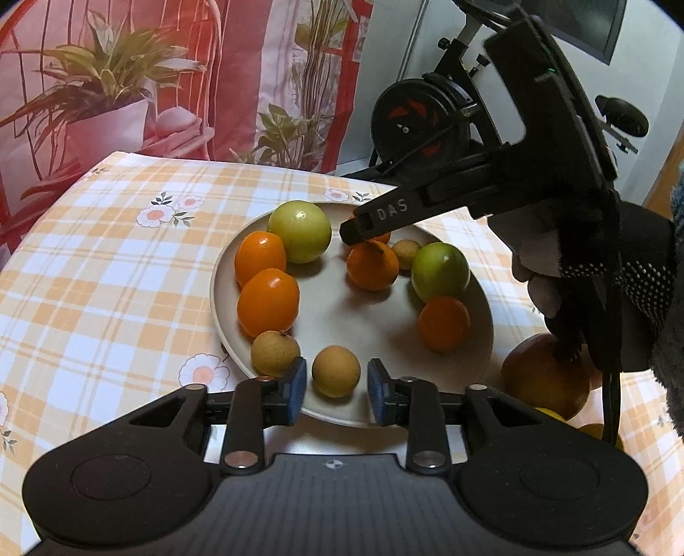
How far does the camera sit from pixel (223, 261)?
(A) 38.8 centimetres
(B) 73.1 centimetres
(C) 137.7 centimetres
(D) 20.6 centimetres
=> D
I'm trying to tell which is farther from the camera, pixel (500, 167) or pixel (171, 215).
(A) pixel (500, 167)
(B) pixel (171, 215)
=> B
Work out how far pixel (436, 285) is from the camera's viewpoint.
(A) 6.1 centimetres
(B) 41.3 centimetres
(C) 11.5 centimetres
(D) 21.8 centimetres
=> D
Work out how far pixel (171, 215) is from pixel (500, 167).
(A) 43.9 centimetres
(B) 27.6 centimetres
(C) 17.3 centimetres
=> B
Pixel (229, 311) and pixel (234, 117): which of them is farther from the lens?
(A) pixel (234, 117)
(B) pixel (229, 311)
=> A
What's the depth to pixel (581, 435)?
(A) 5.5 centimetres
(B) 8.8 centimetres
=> A
